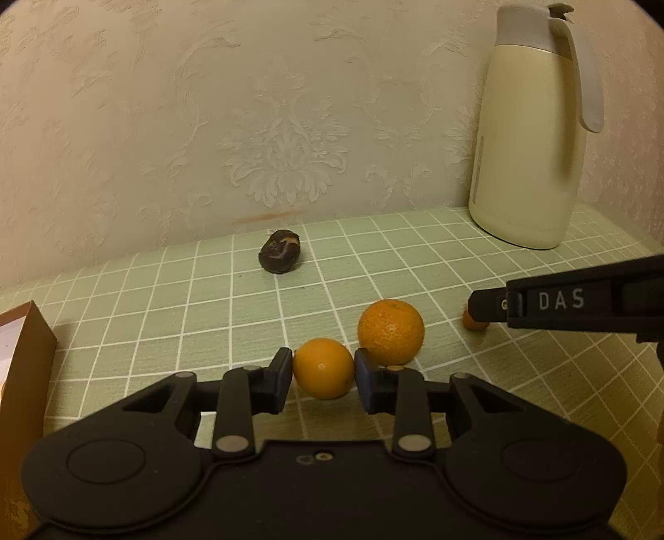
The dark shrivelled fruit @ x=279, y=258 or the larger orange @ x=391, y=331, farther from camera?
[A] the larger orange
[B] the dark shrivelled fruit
B
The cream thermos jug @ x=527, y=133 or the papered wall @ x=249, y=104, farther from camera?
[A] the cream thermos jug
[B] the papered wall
B
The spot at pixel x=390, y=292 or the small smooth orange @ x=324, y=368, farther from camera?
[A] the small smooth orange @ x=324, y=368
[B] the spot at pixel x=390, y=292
B
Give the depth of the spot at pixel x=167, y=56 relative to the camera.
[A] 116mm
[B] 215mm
B
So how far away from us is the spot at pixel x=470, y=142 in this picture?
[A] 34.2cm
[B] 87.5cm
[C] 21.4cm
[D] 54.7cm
A
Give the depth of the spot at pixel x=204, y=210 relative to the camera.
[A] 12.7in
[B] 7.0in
A
